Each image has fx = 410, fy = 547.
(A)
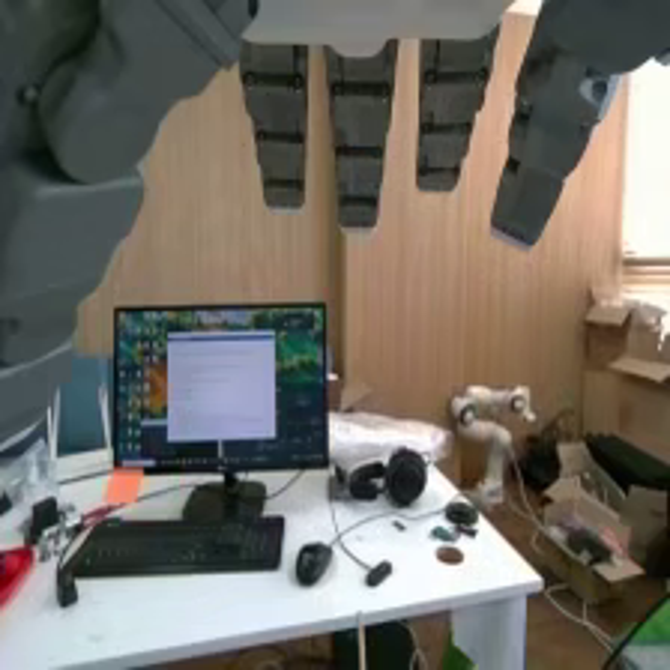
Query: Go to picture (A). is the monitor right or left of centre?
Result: left
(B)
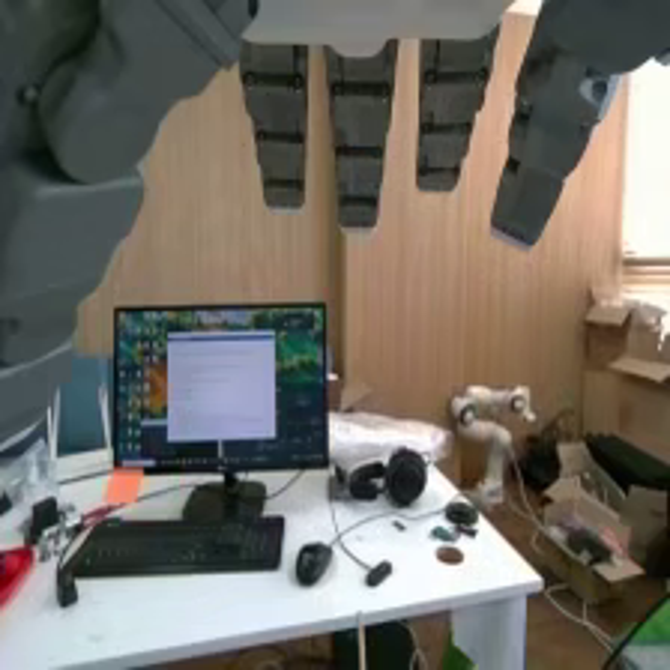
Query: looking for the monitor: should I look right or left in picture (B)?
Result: left
